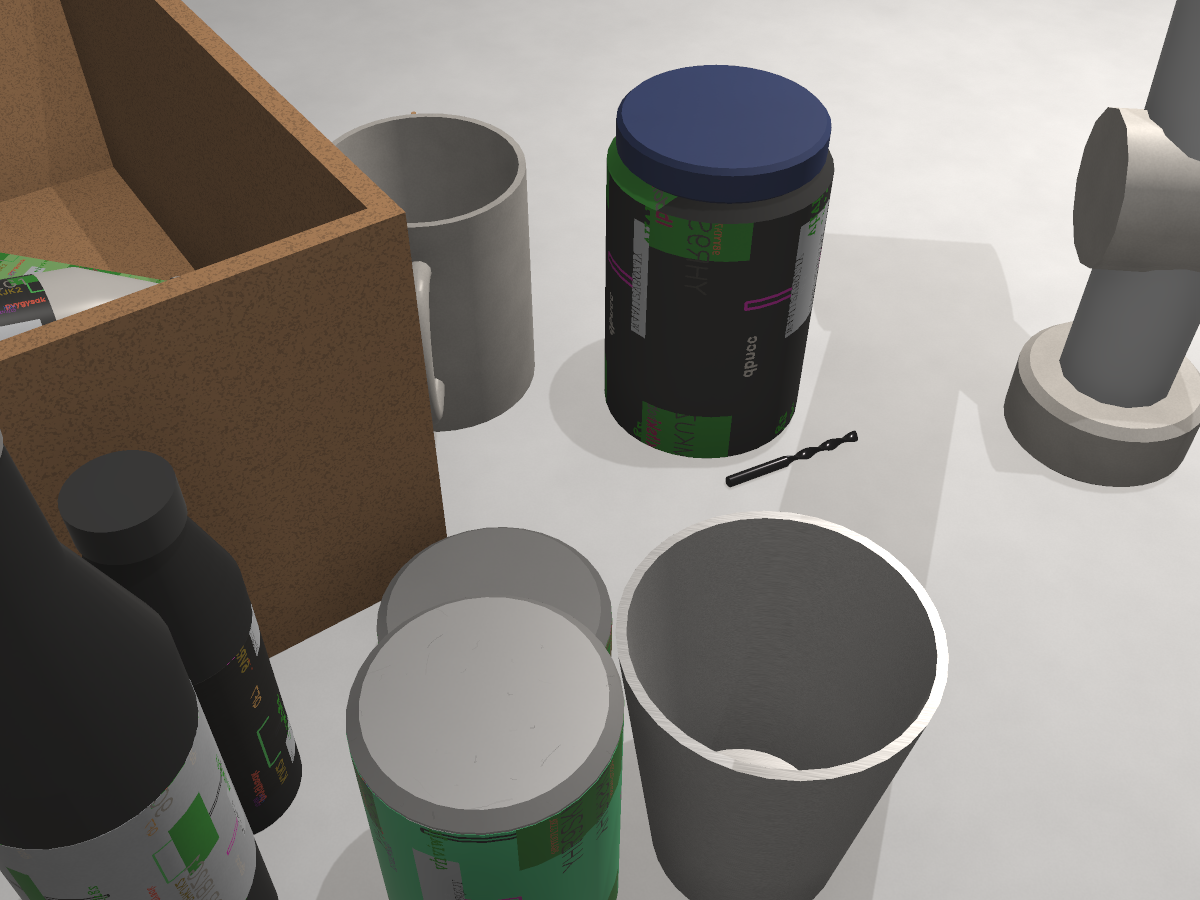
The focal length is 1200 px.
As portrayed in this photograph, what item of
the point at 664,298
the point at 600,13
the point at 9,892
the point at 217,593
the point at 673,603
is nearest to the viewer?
the point at 217,593

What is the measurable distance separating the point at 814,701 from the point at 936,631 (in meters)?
0.079

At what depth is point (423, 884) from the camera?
1.056ft

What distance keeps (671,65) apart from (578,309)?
268mm

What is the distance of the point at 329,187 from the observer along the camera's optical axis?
1.297 ft

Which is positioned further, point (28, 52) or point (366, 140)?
point (28, 52)

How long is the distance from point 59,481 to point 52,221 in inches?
14.28

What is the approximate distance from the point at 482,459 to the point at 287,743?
0.171m

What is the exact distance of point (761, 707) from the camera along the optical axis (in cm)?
41.3

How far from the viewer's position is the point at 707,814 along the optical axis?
12.97 inches

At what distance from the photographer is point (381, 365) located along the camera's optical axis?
40.4 centimetres

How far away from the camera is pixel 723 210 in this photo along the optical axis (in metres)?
0.442

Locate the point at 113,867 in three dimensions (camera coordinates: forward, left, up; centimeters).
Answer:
(29.3, 11.9, -10.2)

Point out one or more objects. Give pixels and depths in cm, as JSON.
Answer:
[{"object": "jar", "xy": [712, 256], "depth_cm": 45.2}]

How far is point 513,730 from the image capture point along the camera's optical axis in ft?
1.017

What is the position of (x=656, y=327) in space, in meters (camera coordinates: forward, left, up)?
(0.485, -0.023, 0.049)

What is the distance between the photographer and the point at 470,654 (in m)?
0.327

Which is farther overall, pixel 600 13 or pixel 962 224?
pixel 600 13
